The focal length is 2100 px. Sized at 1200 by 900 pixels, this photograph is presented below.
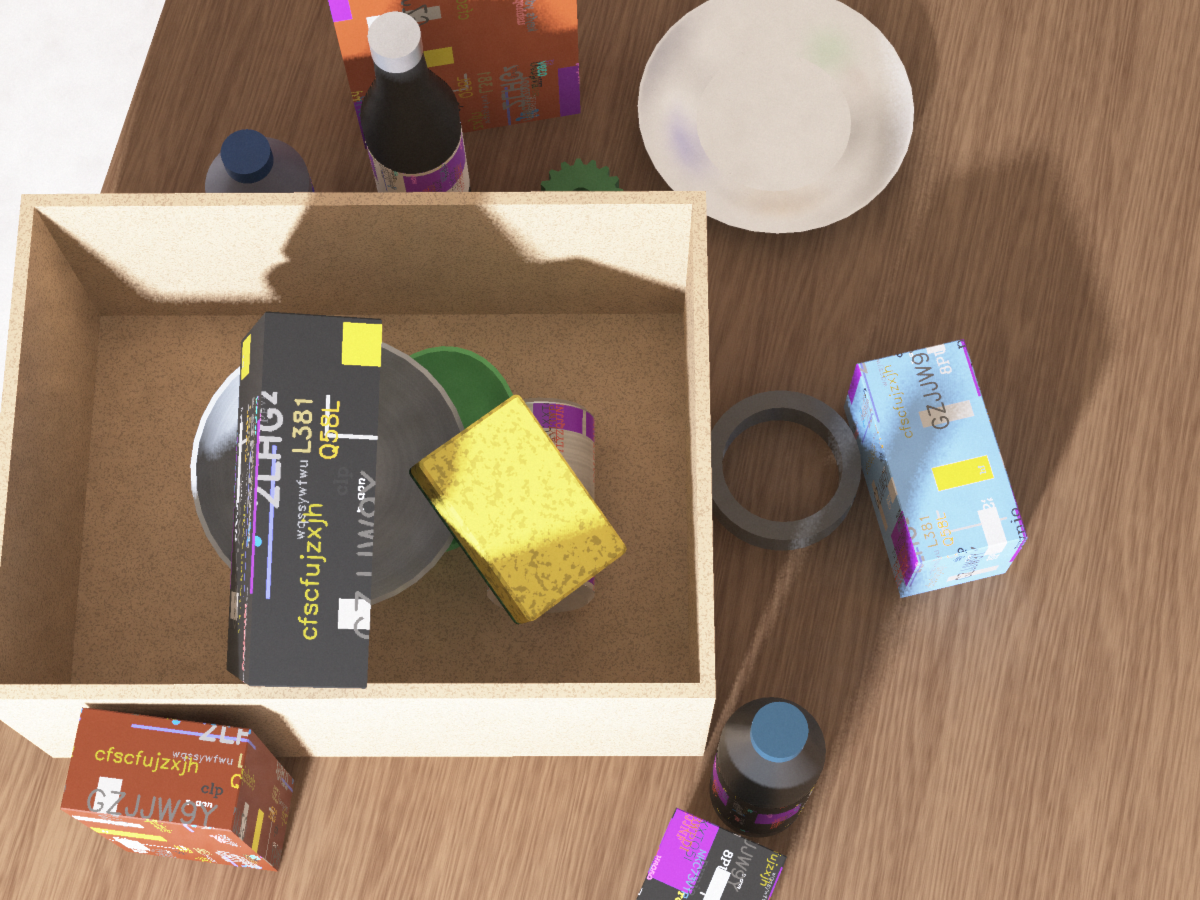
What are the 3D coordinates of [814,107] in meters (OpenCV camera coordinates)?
(0.146, -0.233, 1.429)

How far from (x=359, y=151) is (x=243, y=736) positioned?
462 millimetres

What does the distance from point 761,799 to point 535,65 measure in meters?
0.50

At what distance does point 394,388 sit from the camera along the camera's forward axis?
4.200ft

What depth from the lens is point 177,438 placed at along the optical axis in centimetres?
135.7

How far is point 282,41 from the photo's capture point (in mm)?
1453

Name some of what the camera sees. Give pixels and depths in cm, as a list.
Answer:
- box (178, 789): 112.4 cm

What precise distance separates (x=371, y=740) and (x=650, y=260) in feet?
1.11

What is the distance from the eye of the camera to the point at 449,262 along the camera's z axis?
130.4 centimetres

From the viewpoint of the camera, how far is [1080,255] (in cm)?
139.7

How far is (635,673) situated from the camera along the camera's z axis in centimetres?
130.5

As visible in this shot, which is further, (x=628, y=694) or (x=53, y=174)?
(x=53, y=174)

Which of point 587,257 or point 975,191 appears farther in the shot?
point 975,191

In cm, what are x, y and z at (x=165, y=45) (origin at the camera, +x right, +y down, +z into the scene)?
(-30.0, -27.9, 145.3)

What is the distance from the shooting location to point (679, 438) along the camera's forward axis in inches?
53.33

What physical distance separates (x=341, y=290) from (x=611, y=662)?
0.962ft

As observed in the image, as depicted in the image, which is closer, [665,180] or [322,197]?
[322,197]

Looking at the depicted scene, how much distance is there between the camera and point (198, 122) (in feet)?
4.70
